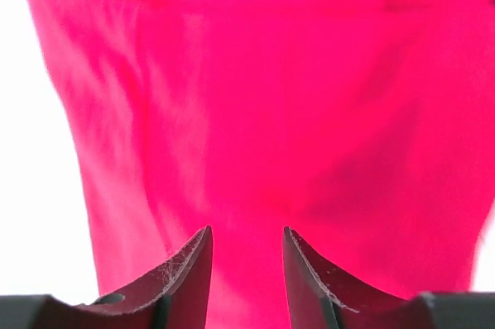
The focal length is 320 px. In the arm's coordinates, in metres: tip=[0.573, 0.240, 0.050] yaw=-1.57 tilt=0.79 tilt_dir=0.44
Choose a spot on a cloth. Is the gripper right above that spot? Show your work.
Cloth: at (261, 116)
Going straight down, the gripper lands at: (269, 220)
Error right in the image ~ -0.003 m
Error up in the image ~ 0.055 m
Image right, in the arm's axes = (cos(yaw), sin(yaw)) = (cos(-1.57), sin(-1.57)) = (0.001, -1.000)
Image up, in the arm's axes = (-sin(yaw), cos(yaw)) = (1.000, 0.001)
Move = error right * image right + error up * image up = -0.003 * (0.001, -1.000) + 0.055 * (1.000, 0.001) = (0.055, 0.003) m
Target = tip + move = (0.573, 0.240) + (0.055, 0.003) = (0.628, 0.243) m
Distance to move = sqrt(0.055**2 + 0.003**2) = 0.055 m
Lined up (within 0.02 m)? 0.055 >= 0.02, so no
